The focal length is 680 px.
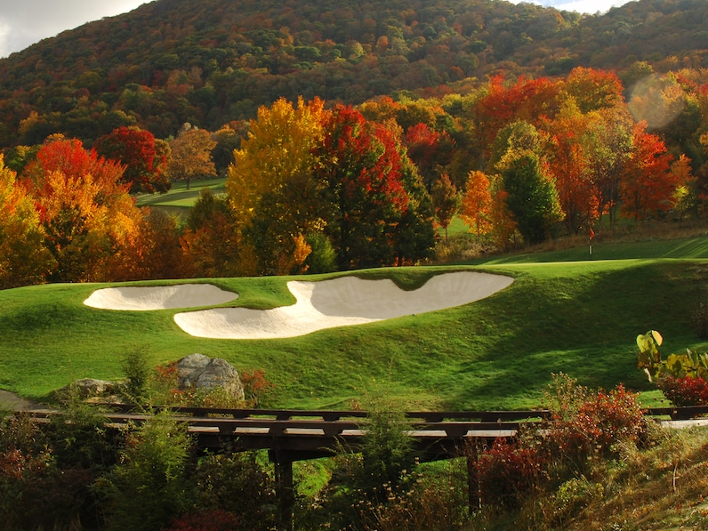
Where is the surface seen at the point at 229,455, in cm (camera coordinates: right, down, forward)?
(-238, 364, 1309)

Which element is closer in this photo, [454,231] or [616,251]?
[616,251]

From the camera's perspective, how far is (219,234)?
44401 mm

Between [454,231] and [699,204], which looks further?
[454,231]

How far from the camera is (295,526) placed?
1207 centimetres

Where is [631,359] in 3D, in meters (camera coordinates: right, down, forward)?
(8.00, 2.71, 19.92)

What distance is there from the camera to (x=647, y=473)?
914 centimetres

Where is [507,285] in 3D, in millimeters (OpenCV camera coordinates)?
(5924, 787, 26593)

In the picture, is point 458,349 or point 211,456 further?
point 458,349

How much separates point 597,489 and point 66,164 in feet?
212

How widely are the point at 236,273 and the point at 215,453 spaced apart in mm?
27271

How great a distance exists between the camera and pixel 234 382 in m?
18.8

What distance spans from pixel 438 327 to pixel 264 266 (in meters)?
17.6

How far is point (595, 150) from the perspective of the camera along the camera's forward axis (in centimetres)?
4809

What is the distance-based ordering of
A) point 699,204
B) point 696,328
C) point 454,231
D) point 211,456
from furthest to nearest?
point 454,231 → point 699,204 → point 696,328 → point 211,456

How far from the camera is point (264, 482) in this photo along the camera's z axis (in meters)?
12.7

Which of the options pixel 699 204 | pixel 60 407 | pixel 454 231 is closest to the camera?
pixel 60 407

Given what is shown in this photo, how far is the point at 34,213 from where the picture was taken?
4092 centimetres

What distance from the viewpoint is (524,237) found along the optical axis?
159 ft

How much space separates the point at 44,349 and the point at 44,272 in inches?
762

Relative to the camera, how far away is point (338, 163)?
149ft

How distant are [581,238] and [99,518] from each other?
39.4 metres

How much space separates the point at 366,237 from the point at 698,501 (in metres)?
36.4
